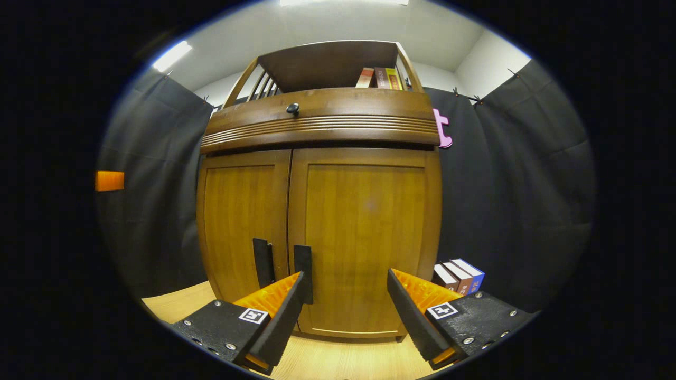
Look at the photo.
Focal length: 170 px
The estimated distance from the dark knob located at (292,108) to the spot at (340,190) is 0.205 m.
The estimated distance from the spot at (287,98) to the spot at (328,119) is 0.132 m.
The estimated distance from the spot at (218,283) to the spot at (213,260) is 0.082 m.
